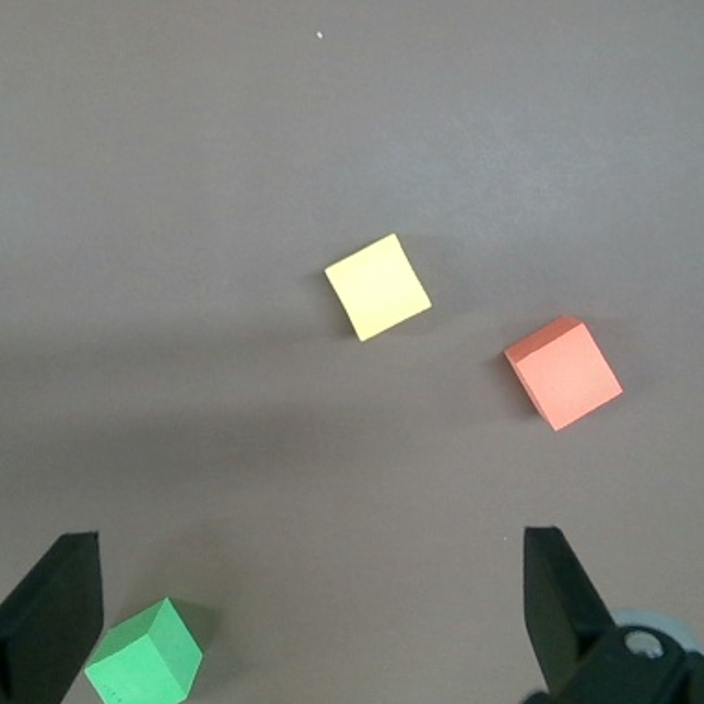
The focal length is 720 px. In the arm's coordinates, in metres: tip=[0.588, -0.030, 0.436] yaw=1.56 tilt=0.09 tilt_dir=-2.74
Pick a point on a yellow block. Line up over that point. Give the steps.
Yellow block: pixel (378, 288)
Going straight down, the gripper lands at: (359, 341)
Gap right in the image ≈ 0.015 m
Gap up in the image ≈ 0.041 m
Image right, in the arm's axes = (cos(yaw), sin(yaw)) = (cos(1.56), sin(1.56)) = (0.011, 1.000)
Image up, in the arm's axes = (-sin(yaw), cos(yaw)) = (-1.000, 0.011)
Move = gap right · image right + gap up · image up = 0.015 · (0.011, 1.000) + 0.041 · (-1.000, 0.011) = (-0.041, 0.015) m
New position = tip + move = (0.588, -0.030) + (-0.041, 0.015) = (0.547, -0.015) m
Distance to move = √((-0.041)² + 0.015²) = 0.044 m
Already lined up (within 0.02 m)? 0.044 ≥ 0.02, so no
